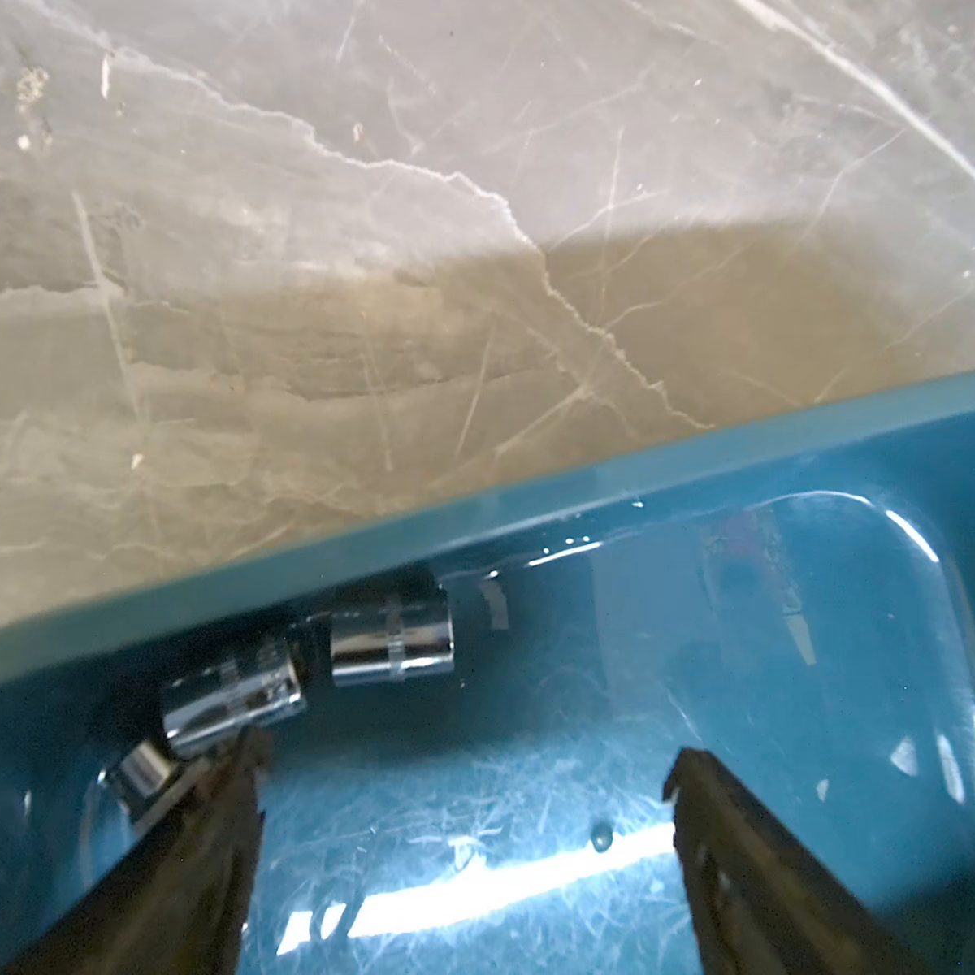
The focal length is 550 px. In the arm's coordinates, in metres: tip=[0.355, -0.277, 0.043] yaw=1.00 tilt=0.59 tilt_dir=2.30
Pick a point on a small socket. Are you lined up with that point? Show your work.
Small socket: at (146, 773)
Spot straight below the gripper: (436, 720)
Error right in the picture ≈ -0.057 m
Error up in the picture ≈ -0.001 m
Picture right, in the arm's axes = (cos(yaw), sin(yaw)) = (cos(1.00), sin(1.00)) = (0.540, 0.841)
Picture up, in the arm's axes = (-sin(yaw), cos(yaw)) = (-0.841, 0.540)
Move = error right × picture right + error up × picture up = -0.057 × (0.540, 0.841) + (-0.001) × (-0.841, 0.540) = (-0.030, -0.048) m
New position = tip + move = (0.355, -0.277) + (-0.030, -0.048) = (0.325, -0.325) m
Length of the move = √((-0.030)² + (-0.048)²) = 0.057 m
Lined up (within 0.02 m)? 0.057 ≥ 0.02, so no
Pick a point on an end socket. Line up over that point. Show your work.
End socket: at (392, 647)
Spot straight below the gripper: (436, 720)
Error right in the picture ≈ -0.011 m
Error up in the picture ≈ 0.019 m
Picture right, in the arm's axes = (cos(yaw), sin(yaw)) = (cos(1.00), sin(1.00)) = (0.540, 0.841)
Picture up, in the arm's axes = (-sin(yaw), cos(yaw)) = (-0.841, 0.540)
Move = error right × picture right + error up × picture up = -0.011 × (0.540, 0.841) + 0.019 × (-0.841, 0.540) = (-0.022, 0.001) m
New position = tip + move = (0.355, -0.277) + (-0.022, 0.001) = (0.333, -0.276) m
Length of the move = √((-0.022)² + 0.001²) = 0.022 m
Lined up before moving (within 0.02 m)? 0.022 ≥ 0.02, so no
